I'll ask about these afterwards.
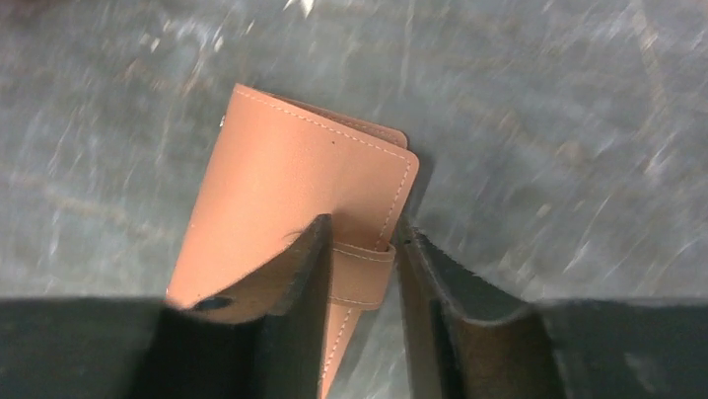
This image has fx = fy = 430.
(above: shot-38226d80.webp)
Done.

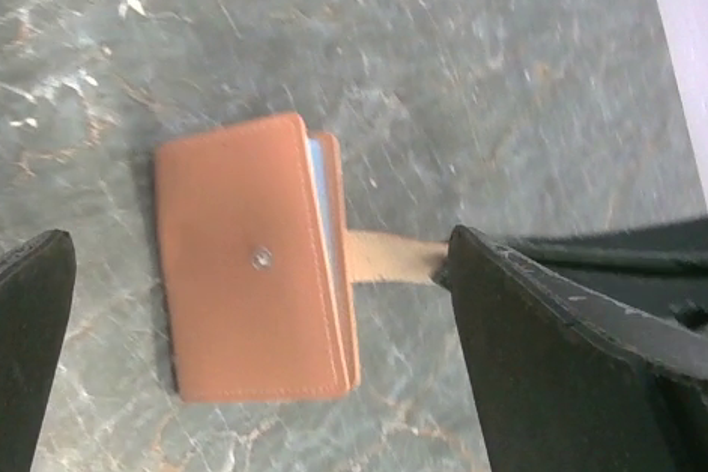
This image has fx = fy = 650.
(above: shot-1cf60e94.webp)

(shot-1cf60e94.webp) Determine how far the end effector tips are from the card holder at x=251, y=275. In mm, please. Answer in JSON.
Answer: {"answer_mm": 96}
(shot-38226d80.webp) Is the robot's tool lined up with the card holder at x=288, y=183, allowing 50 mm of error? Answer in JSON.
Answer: {"answer": true}
